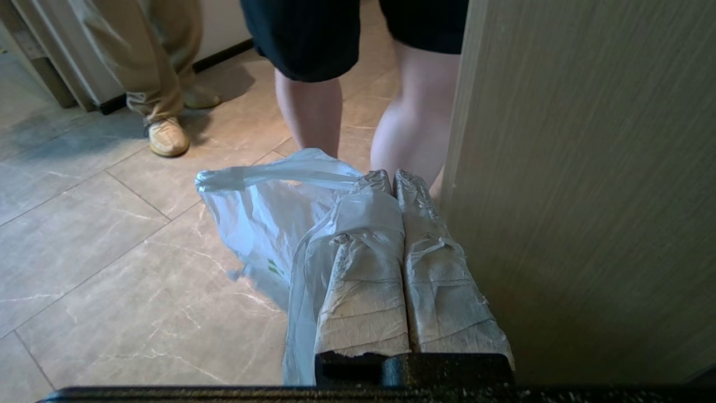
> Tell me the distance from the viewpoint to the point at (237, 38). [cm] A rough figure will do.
Approximately 187 cm.
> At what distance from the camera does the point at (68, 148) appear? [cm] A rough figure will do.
It's about 136 cm away.
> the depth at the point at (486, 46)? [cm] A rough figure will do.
Looks like 19 cm.
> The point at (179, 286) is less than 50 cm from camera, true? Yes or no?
no
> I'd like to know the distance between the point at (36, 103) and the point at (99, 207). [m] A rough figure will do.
About 0.94 m.
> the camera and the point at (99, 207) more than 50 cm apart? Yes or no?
yes
